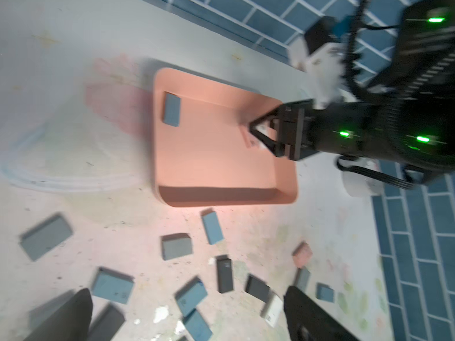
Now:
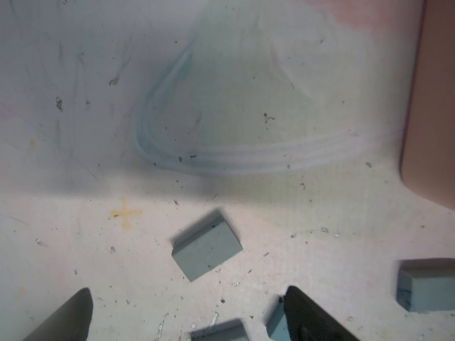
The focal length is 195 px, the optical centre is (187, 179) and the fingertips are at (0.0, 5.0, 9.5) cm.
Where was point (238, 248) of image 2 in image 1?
[71, 237]
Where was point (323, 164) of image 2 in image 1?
[119, 188]
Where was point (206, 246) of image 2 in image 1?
[46, 235]
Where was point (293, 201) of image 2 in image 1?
[104, 207]
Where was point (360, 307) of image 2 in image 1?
[146, 266]
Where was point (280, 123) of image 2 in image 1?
[96, 167]
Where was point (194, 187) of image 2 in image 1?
[42, 200]
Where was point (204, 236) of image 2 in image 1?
[45, 228]
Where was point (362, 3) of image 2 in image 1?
[129, 124]
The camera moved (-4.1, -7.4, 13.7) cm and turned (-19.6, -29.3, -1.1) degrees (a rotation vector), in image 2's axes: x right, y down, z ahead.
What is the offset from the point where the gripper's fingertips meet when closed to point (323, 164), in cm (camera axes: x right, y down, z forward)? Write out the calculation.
In image 1: (119, 188)
Lens distortion: small
Corrected for the turn = (119, 188) rotated by (19.6, 29.3, 1.1) degrees = (222, 119)
Shift in x = 222 - 323 = -101 px
Pixels from centre = 222 - 187 = 35 px
Depth = (focal length · move right - pixels from centre · move ahead) / shift = (195 · (-4.1) - 35 · 13.7) / (-101) = (-799.5 - 479.5) / (-101) = -1279 / (-101) = 12.7 cm
Right of the camera = (x - centre x) · depth / focal length = (323 - 187) · 12.7 / 195 = 8.9 cm
Down from the camera = (y - centre y) · depth / focal length = (164 - 179) · 12.7 / 195 = -1.0 cm
Offset = (right, down, depth) - fingertips = (8.9, -1.0, 12.7) - (0.0, 5.0, 9.5) = (8.9, -6.0, 3.2) cm
Between the fingers? no
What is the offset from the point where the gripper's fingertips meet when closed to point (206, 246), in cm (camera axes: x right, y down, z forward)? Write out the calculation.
In image 1: (46, 235)
Lens distortion: small
Corrected for the turn = (46, 235) rotated by (19.6, 29.3, 1.1) degrees = (167, 160)
Shift in y = 160 - 246 = -86 px
Pixels from centre = 160 - 179 = -19 px
Depth = (focal length · move down - pixels from centre · move ahead) / shift = (195 · (-7.4) - (-19) · 13.7) / (-86) = (-1443 - (-260.3)) / (-86) = -1182.7 / (-86) = 13.8 cm
Right of the camera ≈ 1.3 cm
Down from the camera ≈ 4.4 cm
Offset = (right, down, depth) - fingertips = (1.3, 4.4, 13.8) - (0.0, 5.0, 9.5) = (1.3, -0.6, 4.3) cm
Between the fingers? no
